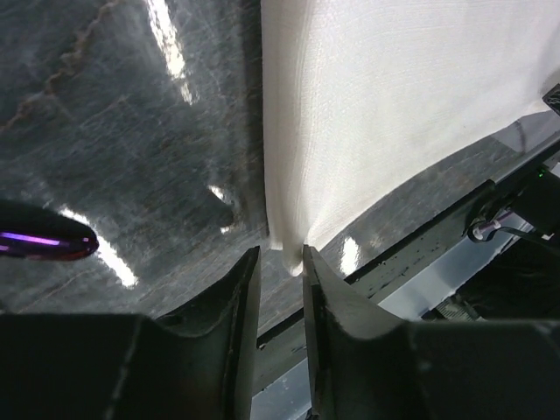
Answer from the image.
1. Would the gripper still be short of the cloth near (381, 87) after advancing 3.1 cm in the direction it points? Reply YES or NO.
YES
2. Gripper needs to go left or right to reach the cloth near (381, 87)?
right
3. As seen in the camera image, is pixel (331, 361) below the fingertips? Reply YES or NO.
YES
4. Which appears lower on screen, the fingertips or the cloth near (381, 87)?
the fingertips
